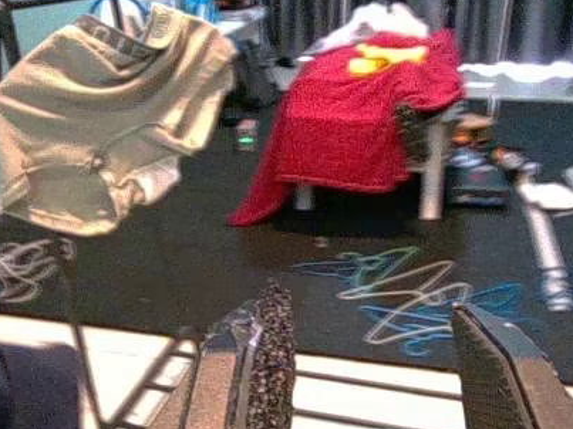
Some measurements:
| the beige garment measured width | 8.7 inches |
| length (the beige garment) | 12.5 inches |
